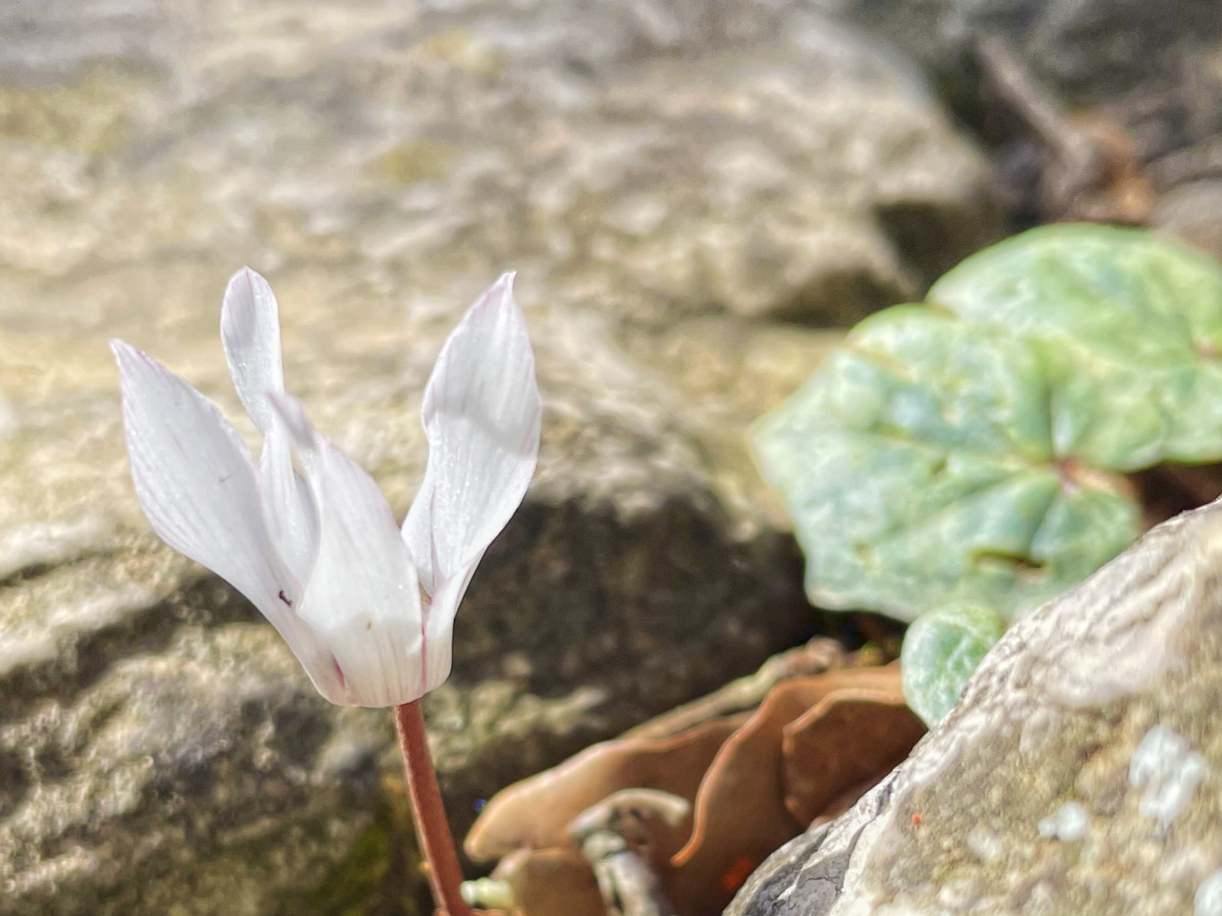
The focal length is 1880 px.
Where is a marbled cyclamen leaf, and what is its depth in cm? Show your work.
Pixel: (935, 474)
Edges: (788, 400), (1106, 557)
Size in pixels = √((1106 - 788)² + (557 - 400)²) = 355 px
Physical size ≈ 2.8 cm
Depth = focal length × physical size / size in pixels = 1880 × 2.8 / 355 = 14.8 cm
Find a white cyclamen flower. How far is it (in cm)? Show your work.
Pixel: (333, 502)
Edges: (127, 442), (497, 533)
Size in pixels = √((497 - 127)² + (533 - 442)²) = 381 px
Physical size ≈ 2.1 cm
Depth = focal length × physical size / size in pixels = 1880 × 2.1 / 381 = 10.4 cm
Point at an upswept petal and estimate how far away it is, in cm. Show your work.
Pixel: (474, 451)
Edges: (443, 674), (510, 273)
Size in pixels = √((510 - 443)² + (674 - 273)²) = 407 px
Physical size ≈ 2.3 cm
Depth = focal length × physical size / size in pixels = 1880 × 2.3 / 407 = 10.6 cm
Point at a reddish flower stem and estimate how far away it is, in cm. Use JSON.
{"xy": [450, 883], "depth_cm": 12.4}
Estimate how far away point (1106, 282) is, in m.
0.157
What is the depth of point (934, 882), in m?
0.100
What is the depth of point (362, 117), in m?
0.187
